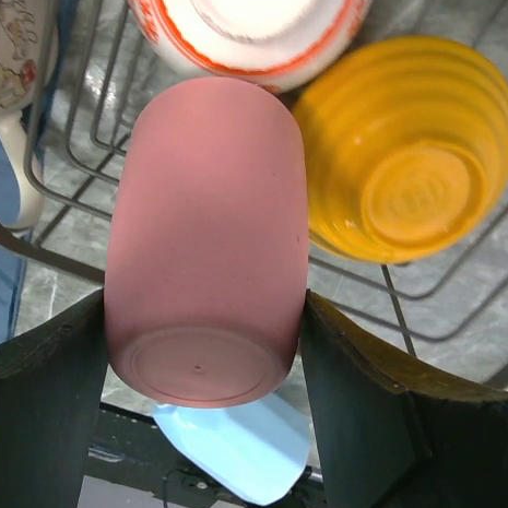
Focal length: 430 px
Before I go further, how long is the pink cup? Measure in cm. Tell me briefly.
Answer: Estimated 11.3 cm.
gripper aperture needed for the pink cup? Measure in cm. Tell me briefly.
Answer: Somewhere near 6.2 cm.
